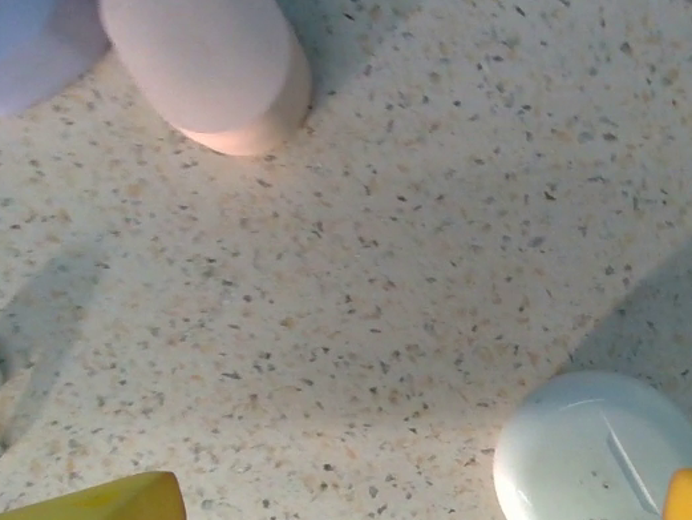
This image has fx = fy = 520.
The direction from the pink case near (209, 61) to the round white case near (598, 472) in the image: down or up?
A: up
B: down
B
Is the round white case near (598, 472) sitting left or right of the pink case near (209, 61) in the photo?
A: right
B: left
A
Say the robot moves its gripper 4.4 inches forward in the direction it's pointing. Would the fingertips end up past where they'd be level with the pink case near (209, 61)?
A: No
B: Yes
B
